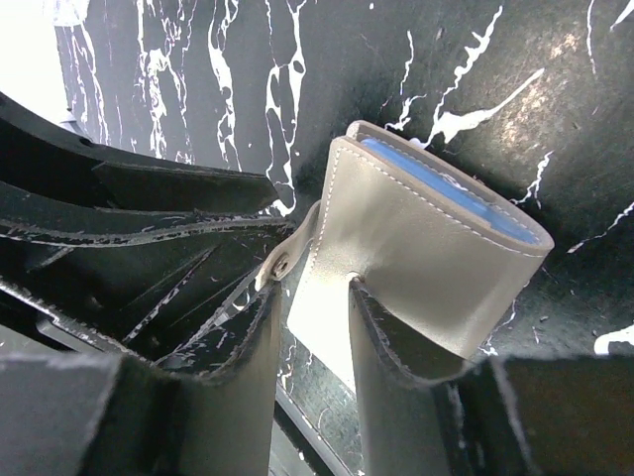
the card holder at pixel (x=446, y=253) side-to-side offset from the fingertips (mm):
39 to the right
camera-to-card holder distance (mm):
115
